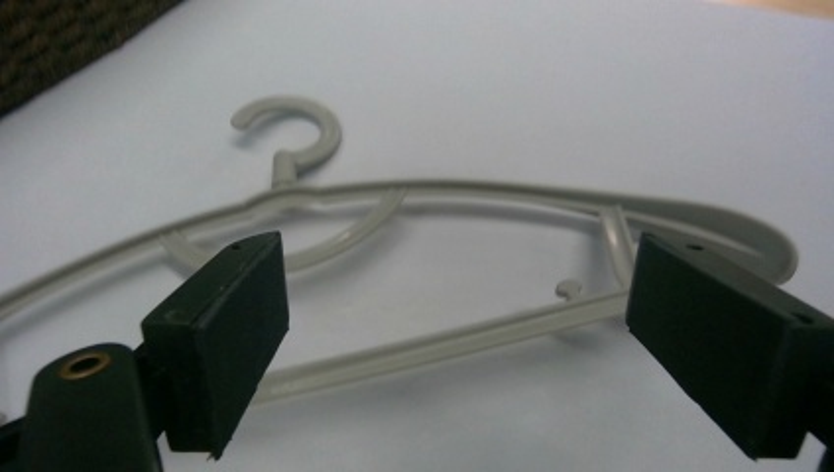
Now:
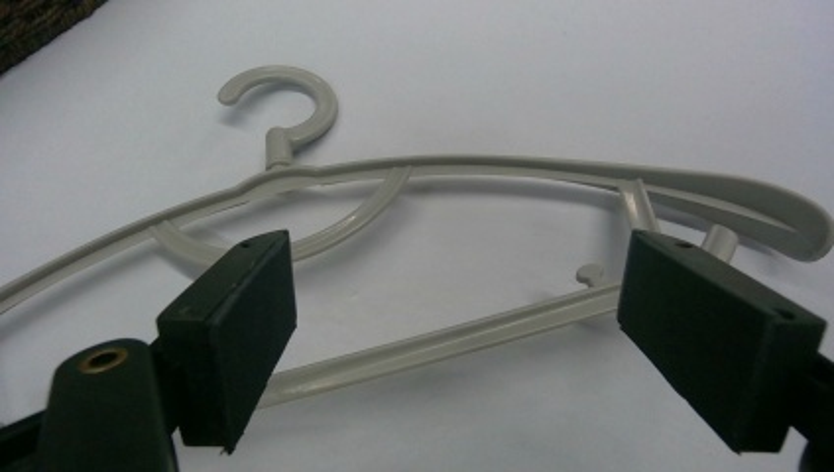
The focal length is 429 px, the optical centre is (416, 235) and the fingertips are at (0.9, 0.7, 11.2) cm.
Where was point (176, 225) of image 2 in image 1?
[184, 235]
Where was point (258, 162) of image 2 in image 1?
[264, 182]
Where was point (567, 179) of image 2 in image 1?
[551, 205]
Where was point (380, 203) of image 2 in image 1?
[375, 221]
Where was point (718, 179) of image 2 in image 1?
[693, 207]
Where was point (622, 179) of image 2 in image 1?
[603, 206]
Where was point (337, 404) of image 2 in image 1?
[324, 408]
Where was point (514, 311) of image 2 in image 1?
[497, 320]
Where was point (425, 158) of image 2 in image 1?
[420, 180]
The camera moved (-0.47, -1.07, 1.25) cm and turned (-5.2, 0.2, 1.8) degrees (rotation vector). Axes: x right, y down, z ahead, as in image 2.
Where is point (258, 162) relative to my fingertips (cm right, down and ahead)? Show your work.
Match in image 1: (264, 182)
Lens distortion: small
Without the rotation = (264, 182) rotated by (5.2, -0.2, -1.8) degrees = (258, 147)
Disparity in y = 147 − 162 = -15 px
Pixels from centre = 147 − 235 = -88 px
Depth = (focal length × move down − pixels from centre × move ahead) / disparity = (429 × (-1.07) − (-88) × 1.25) / (-15) = (-459.03 − (-110)) / (-15) = -349.03 / (-15) = 23.3 cm
Right of the camera = (x − centre x) × depth / focal length = (258 − 416) × 23.3 / 429 = -8.6 cm
Down from the camera = (y − centre y) × depth / focal length = (162 − 235) × 23.3 / 429 = -4.0 cm
Offset = (right, down, depth) − fingertips = (-8.6, -4.0, 23.3) − (0.9, 0.7, 11.2) = (-9.5, -4.7, 12.1) cm
Between the fingers? no
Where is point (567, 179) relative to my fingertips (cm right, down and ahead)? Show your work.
Match in image 1: (551, 205)
Lens distortion: small
Without the rotation = (551, 205) rotated by (5.2, -0.2, -1.8) degrees = (549, 161)
Disparity in x = 549 − 567 = -18 px
Pixels from centre = 549 − 416 = 133 px
Depth = (focal length × move right − pixels from centre × move ahead) / disparity = (429 × (-0.47) − 133 × 1.25) / (-18) = (-201.63 − 166.25) / (-18) = -367.88 / (-18) = 20.4 cm
Right of the camera = (x − centre x) × depth / focal length = (567 − 416) × 20.4 / 429 = 7.2 cm
Down from the camera = (y − centre y) × depth / focal length = (179 − 235) × 20.4 / 429 = -2.7 cm
Offset = (right, down, depth) − fingertips = (7.2, -2.7, 20.4) − (0.9, 0.7, 11.2) = (6.3, -3.4, 9.2) cm
Between the fingers? no
